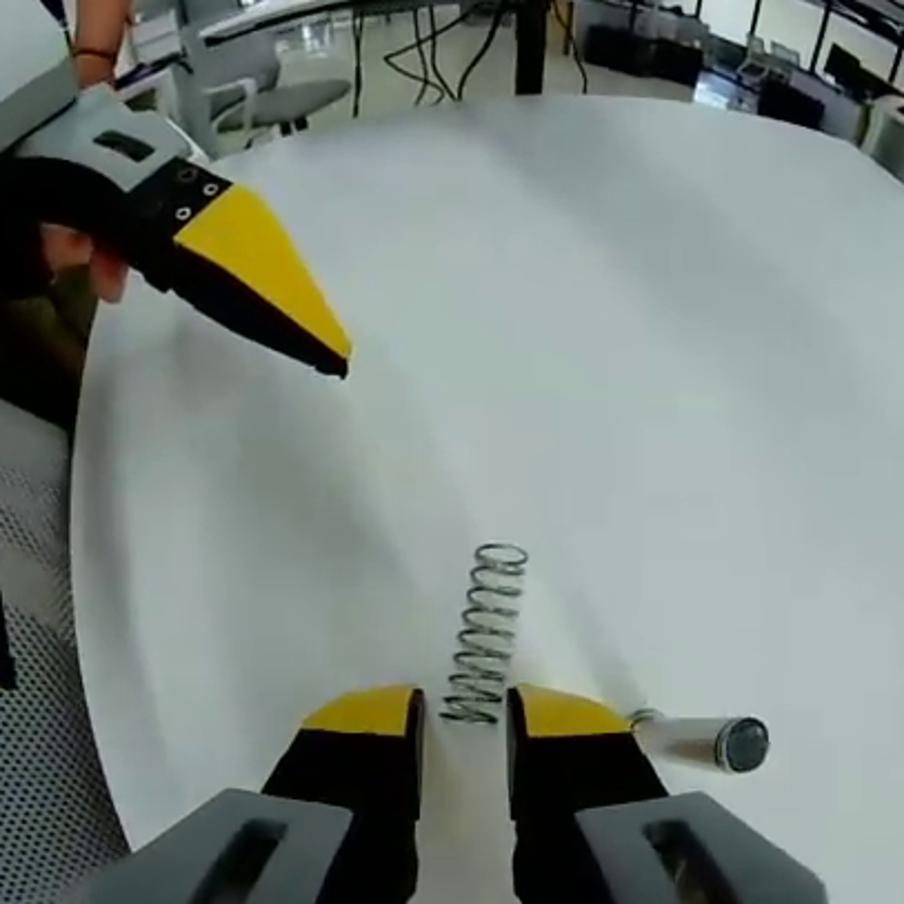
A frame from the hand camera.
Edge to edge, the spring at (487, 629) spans 1.6 cm.
